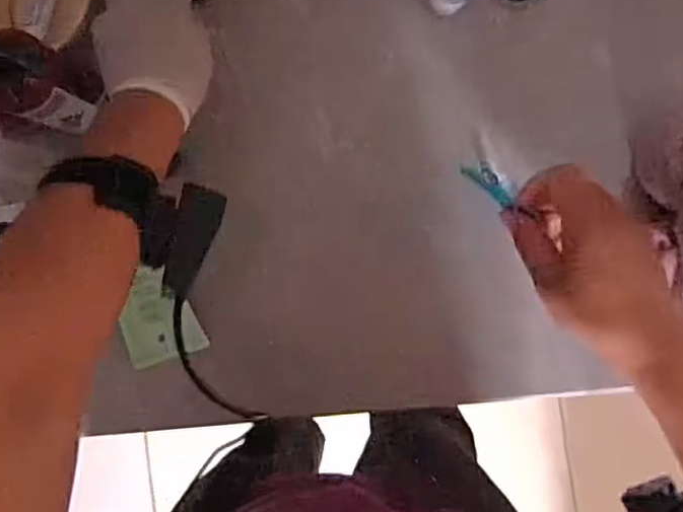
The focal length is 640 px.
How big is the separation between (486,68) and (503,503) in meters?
0.425

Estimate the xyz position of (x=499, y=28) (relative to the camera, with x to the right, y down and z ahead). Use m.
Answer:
(0.123, -0.182, 0.513)

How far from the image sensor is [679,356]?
40.3 centimetres

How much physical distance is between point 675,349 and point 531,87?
22.4 centimetres

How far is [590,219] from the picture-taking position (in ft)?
1.390

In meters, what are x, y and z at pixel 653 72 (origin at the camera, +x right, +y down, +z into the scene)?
(0.232, -0.141, 0.507)

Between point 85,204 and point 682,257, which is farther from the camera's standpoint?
point 682,257

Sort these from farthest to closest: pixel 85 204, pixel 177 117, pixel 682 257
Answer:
pixel 682 257, pixel 177 117, pixel 85 204

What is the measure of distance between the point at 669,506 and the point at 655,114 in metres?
0.275

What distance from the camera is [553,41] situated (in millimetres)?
511

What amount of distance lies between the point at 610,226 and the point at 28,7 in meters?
0.469

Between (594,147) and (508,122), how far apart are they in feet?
0.214

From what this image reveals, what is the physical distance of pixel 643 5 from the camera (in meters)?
0.498

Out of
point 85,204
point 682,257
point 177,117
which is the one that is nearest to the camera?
point 85,204

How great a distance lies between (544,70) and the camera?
0.517 m

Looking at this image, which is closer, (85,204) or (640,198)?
(85,204)

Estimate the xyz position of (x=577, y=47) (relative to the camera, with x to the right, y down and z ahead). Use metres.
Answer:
(0.180, -0.163, 0.510)

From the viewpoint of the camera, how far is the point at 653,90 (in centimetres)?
51.0

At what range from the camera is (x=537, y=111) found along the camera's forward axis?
0.522 metres

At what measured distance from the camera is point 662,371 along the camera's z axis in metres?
0.407

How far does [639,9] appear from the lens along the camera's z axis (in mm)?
499

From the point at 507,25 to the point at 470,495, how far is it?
456mm
